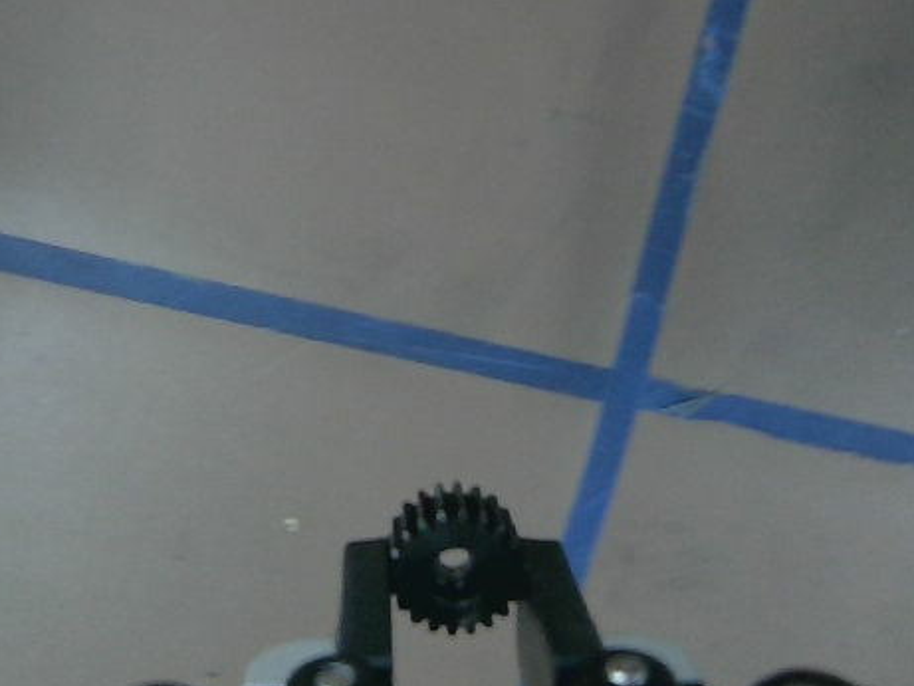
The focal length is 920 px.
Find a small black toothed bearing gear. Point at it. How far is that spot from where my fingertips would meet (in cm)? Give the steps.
Where the fingertips would meet: pixel (452, 597), depth: about 16.0 cm
Small black toothed bearing gear: pixel (457, 573), depth: about 14.3 cm
Forward = object depth - fingertip depth = 14.3 - 16.0 = -1.7 cm
Right of the fingertips: about -0.1 cm
Down from the fingertips: about -1.0 cm
Straight-line distance = sqrt(forward^2 + right^2 + down^2) = sqrt((-1.7)^2 + (-0.1)^2 + (-1.0)^2) = 2.0 cm
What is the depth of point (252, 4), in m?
0.23
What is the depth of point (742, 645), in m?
0.27
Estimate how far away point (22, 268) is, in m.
0.24
